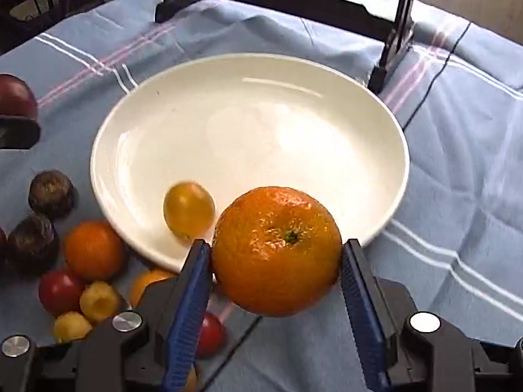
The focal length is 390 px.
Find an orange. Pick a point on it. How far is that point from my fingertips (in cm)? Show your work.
Where the fingertips would meet: pixel (280, 258), depth ≈ 12.9 cm
Orange: pixel (276, 241), depth ≈ 11.1 cm
Forward = object depth − fingertip depth = 11.1 − 12.9 = -1.8 cm
Right of the fingertips ≈ -0.1 cm
Down from the fingertips ≈ -1.0 cm
Distance = √(forward² + right² + down²) = √((-1.8)² + (-0.1)² + (-1.0)²) = 2.1 cm
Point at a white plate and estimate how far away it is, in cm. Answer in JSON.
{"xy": [231, 123], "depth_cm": 35.8}
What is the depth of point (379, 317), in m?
0.076
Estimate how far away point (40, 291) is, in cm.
20.3
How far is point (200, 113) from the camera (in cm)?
36.7
